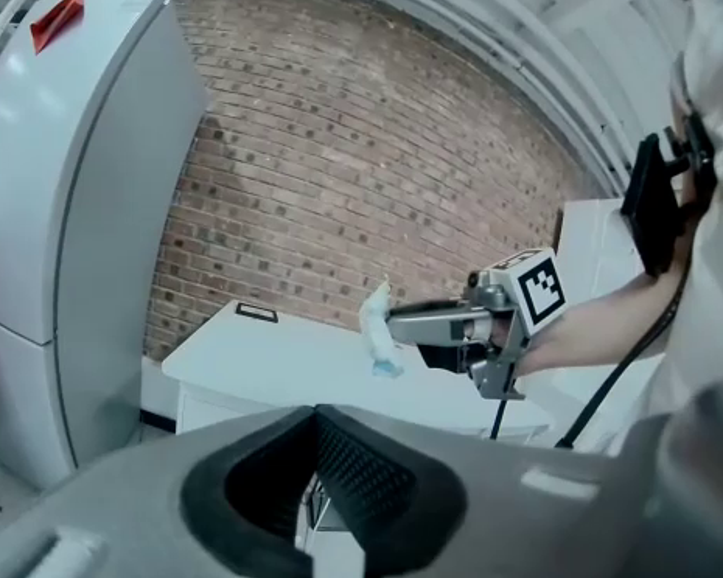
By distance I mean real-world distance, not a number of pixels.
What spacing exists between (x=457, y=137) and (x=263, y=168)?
1.000 metres

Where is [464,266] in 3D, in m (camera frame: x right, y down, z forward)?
(0.546, -0.119, 1.236)

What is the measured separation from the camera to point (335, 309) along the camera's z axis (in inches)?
40.75

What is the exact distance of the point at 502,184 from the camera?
1.260 meters

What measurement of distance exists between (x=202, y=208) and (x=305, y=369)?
761mm

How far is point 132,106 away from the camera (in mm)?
305

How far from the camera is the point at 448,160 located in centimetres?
111.7

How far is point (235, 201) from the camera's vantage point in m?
0.827

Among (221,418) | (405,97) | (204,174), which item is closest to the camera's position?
(221,418)

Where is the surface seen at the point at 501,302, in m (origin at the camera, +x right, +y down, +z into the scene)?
(0.139, 0.012, 0.224)

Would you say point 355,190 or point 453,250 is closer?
point 355,190

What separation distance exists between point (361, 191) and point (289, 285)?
1.675ft

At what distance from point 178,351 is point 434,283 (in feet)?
3.624

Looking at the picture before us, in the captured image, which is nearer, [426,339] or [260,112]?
[426,339]

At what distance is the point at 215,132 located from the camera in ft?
2.463

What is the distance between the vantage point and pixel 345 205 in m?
0.980

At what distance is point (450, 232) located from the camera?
1.175 metres

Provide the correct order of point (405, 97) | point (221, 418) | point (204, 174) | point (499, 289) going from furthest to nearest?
point (405, 97), point (204, 174), point (221, 418), point (499, 289)

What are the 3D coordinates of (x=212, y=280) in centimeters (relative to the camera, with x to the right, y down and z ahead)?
(-60.8, -3.9, 84.1)

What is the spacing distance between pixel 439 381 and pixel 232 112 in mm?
1357

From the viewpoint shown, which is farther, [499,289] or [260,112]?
[260,112]

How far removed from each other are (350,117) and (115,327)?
1.237 metres

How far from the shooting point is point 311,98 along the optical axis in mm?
857
